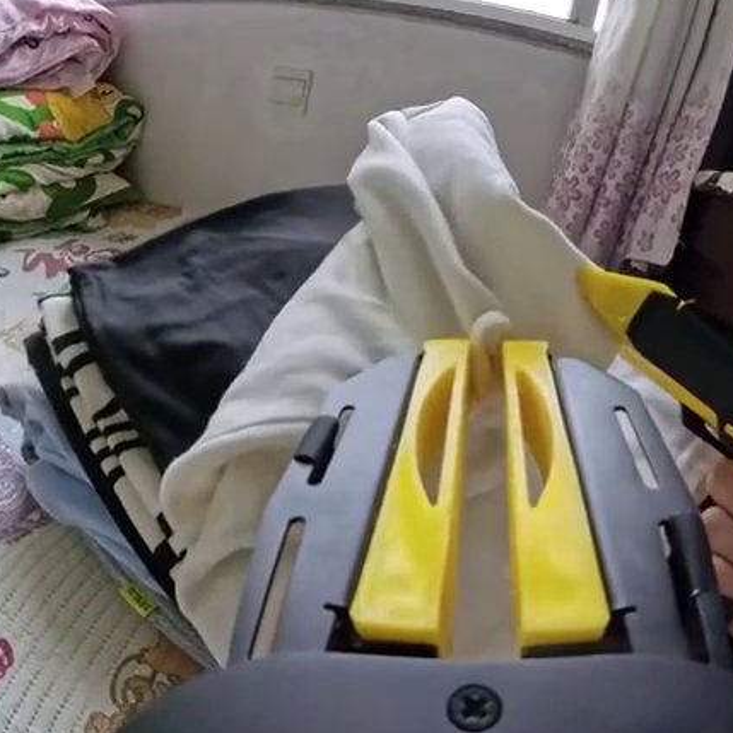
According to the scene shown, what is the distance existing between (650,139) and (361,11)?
928 millimetres

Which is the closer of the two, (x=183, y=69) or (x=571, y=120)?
(x=571, y=120)

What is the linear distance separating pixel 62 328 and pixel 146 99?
1.530 m

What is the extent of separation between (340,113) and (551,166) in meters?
0.652

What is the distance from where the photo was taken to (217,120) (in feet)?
4.881

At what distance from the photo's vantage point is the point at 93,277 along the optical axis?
0.456 m

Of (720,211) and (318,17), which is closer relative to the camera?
(720,211)

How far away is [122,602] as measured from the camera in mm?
431

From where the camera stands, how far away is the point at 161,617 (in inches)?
14.37

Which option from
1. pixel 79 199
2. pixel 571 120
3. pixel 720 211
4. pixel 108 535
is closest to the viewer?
pixel 108 535

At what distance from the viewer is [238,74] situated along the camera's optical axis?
1.402 metres

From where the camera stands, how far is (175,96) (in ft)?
4.928

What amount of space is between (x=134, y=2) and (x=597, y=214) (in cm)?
177.6

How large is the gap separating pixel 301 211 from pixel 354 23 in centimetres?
107.0

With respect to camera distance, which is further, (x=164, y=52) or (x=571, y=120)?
(x=164, y=52)

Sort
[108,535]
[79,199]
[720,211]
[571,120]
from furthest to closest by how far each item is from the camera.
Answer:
[79,199], [571,120], [720,211], [108,535]

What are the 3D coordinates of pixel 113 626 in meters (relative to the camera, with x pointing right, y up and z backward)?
(-0.255, -0.245, -0.409)

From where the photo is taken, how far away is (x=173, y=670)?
0.383 meters

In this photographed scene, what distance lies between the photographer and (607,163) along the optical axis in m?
0.980

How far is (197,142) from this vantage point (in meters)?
1.544

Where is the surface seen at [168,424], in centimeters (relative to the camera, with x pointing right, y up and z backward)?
(-15.5, -4.5, -36.8)

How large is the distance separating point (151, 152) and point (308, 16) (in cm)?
75.1

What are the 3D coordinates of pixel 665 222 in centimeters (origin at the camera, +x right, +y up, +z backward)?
(61.9, 30.3, -85.5)
